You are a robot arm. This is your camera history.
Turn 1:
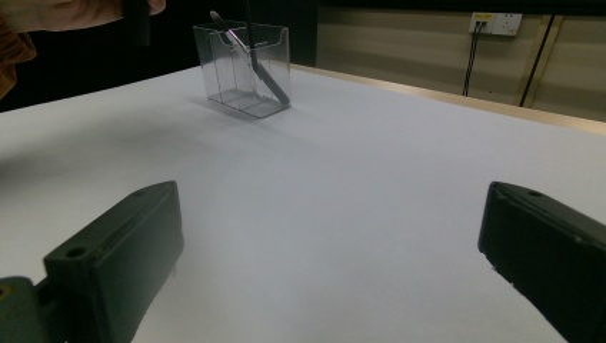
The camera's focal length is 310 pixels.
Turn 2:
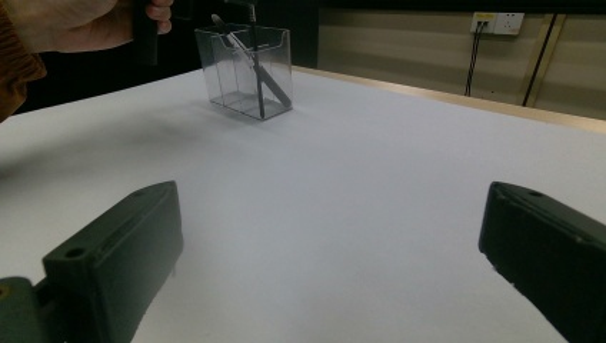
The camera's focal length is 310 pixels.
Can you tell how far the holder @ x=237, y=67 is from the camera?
Somewhere near 14.8 inches.

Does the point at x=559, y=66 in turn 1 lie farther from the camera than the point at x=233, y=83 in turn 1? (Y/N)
Y

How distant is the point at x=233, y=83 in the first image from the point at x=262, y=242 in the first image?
I get 9.9 inches.

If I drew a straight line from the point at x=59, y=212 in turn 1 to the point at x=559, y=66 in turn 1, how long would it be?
Approximately 60.0 inches.

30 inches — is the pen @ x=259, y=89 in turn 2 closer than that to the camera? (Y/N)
Y

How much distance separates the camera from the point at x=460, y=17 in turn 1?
It's about 49.6 inches away.

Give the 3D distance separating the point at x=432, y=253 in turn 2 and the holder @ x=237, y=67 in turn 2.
~11.8 inches

